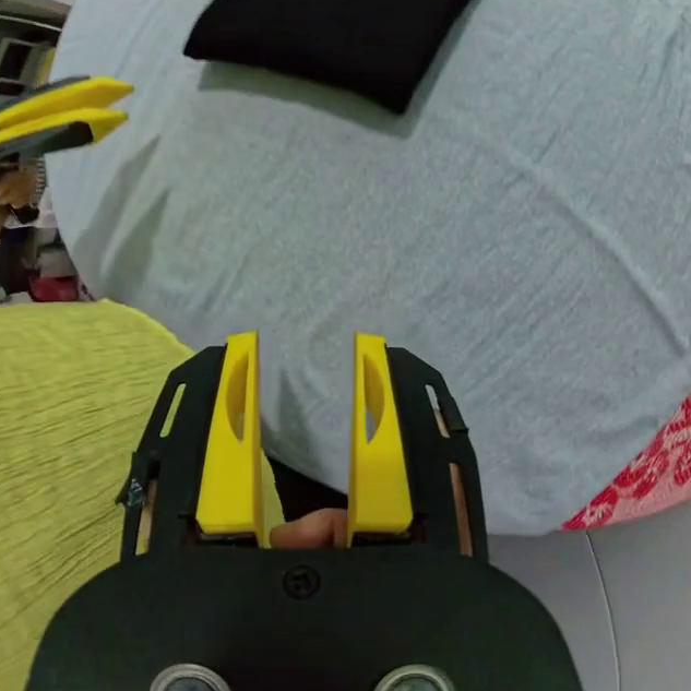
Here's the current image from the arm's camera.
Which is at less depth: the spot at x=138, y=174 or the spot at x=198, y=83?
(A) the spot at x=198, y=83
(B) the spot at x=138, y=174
(A)

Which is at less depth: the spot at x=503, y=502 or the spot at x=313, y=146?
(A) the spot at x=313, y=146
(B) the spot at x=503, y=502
(A)

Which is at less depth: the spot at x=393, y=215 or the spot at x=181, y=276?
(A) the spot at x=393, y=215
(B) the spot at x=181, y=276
(A)

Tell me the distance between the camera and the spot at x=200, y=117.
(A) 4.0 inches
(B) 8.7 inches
(B)

